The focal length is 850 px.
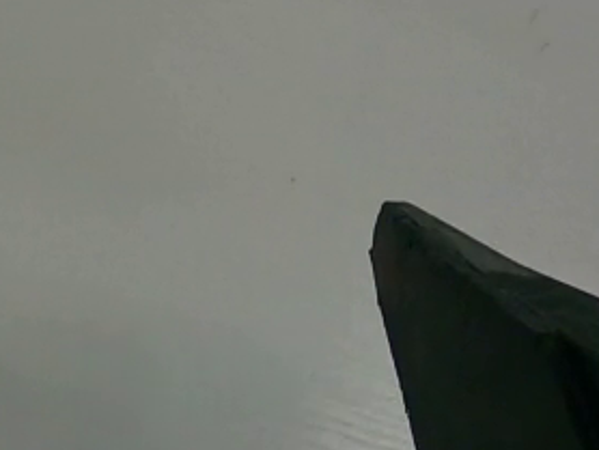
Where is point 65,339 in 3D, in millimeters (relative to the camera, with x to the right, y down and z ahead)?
(-95, 47, 339)

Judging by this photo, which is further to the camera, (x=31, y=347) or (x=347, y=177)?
(x=347, y=177)

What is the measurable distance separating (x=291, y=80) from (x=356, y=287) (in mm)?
95

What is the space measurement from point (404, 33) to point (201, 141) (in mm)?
107

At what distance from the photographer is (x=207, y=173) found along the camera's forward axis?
0.36 metres

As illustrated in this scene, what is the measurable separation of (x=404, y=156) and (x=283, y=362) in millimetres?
104

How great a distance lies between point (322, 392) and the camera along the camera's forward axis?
34.9 centimetres

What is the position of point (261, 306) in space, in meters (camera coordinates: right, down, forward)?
(-0.016, 0.033, 0.354)

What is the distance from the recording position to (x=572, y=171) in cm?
38.7

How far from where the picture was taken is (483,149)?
0.38 m

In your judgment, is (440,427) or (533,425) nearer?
(533,425)

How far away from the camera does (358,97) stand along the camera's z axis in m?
0.38

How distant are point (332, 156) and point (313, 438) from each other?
117 millimetres

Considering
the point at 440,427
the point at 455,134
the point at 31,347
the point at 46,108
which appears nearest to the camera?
the point at 440,427

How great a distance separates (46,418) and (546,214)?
0.22 metres

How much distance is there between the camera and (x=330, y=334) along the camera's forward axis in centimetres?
35.5

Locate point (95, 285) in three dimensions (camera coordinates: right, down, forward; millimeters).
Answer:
(-84, 25, 346)

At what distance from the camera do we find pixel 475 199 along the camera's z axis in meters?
0.38

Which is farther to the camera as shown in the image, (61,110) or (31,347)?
(61,110)

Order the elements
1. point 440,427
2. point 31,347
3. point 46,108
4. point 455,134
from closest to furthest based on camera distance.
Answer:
point 440,427
point 31,347
point 46,108
point 455,134

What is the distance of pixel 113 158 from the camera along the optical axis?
0.36 meters

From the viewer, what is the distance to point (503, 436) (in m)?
0.10

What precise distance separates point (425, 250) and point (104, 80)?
0.27m
